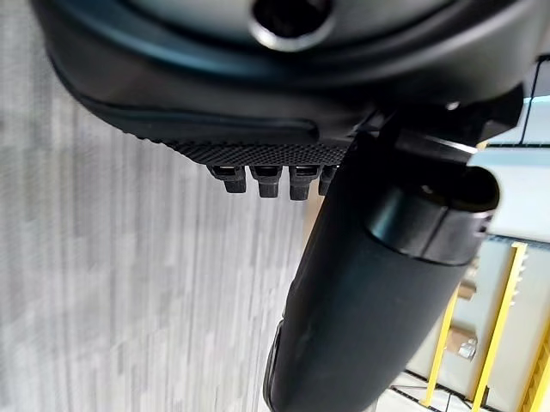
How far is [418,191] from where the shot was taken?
0.054 meters

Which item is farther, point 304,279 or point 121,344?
point 121,344

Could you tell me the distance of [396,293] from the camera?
63 millimetres

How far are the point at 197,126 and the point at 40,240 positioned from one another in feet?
2.209

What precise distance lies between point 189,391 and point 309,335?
1110 mm

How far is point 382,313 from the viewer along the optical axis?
6.5 centimetres

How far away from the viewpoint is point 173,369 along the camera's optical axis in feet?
2.849

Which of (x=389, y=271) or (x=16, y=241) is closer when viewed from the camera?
(x=389, y=271)

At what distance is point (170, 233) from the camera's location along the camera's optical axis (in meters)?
0.769

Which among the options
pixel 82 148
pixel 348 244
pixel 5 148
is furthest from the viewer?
pixel 82 148

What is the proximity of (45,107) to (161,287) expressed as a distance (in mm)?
517

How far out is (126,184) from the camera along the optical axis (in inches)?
25.31

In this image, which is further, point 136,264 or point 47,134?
point 136,264

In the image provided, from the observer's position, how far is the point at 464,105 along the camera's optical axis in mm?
52

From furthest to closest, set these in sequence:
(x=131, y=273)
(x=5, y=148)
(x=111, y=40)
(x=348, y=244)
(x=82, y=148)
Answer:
(x=131, y=273) → (x=82, y=148) → (x=5, y=148) → (x=348, y=244) → (x=111, y=40)

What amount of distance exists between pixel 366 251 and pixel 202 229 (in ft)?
2.790

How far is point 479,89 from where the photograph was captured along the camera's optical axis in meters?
0.047

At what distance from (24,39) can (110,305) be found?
584mm

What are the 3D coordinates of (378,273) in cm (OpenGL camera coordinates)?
(2.1, -1.3, -6.1)

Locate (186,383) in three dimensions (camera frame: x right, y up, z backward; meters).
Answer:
(-0.355, -0.587, -0.924)

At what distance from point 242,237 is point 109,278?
455 mm

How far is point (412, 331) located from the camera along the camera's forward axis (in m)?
0.068

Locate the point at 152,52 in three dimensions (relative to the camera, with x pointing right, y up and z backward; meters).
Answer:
(-0.022, 0.027, -0.043)
